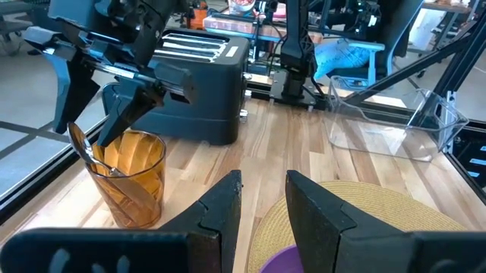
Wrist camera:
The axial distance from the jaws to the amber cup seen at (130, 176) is 5.6 inches.
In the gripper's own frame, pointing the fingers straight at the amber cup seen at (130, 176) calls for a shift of 5.3 inches to the left and 3.0 inches down.
